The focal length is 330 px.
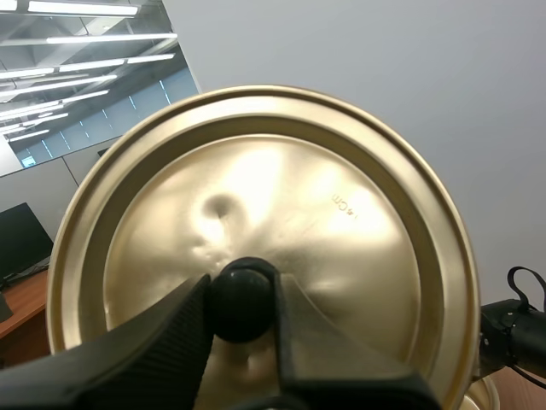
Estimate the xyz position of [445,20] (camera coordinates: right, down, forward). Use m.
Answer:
(0.224, -0.246, 0.441)

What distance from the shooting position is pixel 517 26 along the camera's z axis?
16.20 inches

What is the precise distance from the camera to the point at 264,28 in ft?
1.845

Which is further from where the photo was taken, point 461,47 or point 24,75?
point 24,75

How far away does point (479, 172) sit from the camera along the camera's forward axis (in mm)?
502

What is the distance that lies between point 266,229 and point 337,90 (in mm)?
464

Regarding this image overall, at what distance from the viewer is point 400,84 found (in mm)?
498

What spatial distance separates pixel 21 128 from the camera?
13.396 feet

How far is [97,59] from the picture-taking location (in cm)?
434.4

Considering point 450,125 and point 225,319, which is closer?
point 225,319

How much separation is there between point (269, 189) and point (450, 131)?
0.447 metres

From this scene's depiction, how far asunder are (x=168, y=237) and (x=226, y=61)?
21.93 inches

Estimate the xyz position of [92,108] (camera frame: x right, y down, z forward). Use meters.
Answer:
(-2.524, -1.290, 4.452)

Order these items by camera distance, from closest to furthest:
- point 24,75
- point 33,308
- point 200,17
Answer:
point 200,17 → point 33,308 → point 24,75

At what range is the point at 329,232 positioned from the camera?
5.50 inches

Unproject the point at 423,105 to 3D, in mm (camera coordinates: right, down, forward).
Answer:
(217, -148, 496)

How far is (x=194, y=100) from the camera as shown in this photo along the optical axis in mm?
150

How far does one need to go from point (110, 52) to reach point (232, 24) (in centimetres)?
467.8

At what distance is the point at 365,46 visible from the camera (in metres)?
0.499

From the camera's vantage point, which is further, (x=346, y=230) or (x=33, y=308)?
(x=33, y=308)

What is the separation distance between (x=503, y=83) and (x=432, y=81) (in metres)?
0.088

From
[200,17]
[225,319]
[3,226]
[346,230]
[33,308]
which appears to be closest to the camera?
[225,319]
